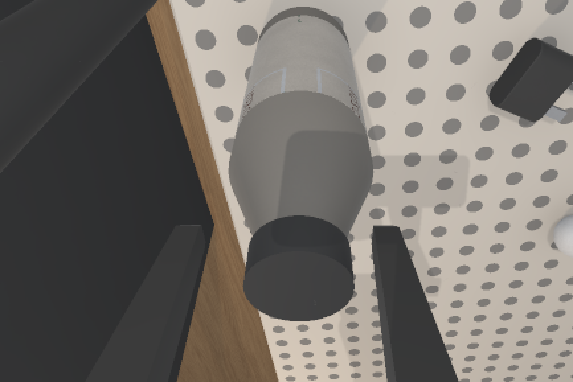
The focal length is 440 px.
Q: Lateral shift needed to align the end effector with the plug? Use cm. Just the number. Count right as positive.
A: 12.6
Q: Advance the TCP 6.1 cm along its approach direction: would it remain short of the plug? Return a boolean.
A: True
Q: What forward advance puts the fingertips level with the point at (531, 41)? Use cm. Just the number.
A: 14.5
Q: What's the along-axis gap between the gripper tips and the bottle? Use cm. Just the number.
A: 1.5
